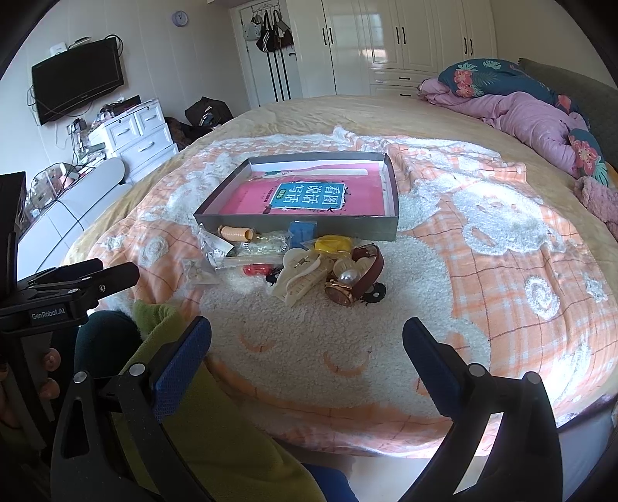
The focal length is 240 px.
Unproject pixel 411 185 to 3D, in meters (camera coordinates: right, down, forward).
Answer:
(0.183, -0.120, 0.372)

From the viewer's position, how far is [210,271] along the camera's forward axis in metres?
0.29

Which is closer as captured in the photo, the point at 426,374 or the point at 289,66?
the point at 426,374

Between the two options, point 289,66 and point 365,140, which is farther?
point 289,66

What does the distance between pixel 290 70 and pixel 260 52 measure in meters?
0.55

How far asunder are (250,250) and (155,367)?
0.818 feet

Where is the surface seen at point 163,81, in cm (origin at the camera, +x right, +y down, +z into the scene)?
(-135.6, -162.9, 147.0)

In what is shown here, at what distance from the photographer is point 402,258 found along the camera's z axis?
0.890 ft

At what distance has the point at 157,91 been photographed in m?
1.45

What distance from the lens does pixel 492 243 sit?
0.25 meters

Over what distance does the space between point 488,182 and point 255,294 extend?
0.46 m

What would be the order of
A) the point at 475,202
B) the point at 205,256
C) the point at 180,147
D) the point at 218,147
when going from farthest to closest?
1. the point at 180,147
2. the point at 218,147
3. the point at 475,202
4. the point at 205,256

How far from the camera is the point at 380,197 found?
37.8cm

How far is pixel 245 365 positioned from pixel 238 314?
0.192 ft

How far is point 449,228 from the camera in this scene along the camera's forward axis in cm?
28.6

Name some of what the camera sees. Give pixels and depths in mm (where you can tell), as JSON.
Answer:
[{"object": "brown-strap watch", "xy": [353, 284], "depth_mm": 225}, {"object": "peach bead bracelet", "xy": [234, 233]}, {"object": "grey shallow box", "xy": [277, 223], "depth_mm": 318}]

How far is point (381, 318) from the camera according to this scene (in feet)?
0.71

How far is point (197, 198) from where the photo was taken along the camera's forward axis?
1.532 feet
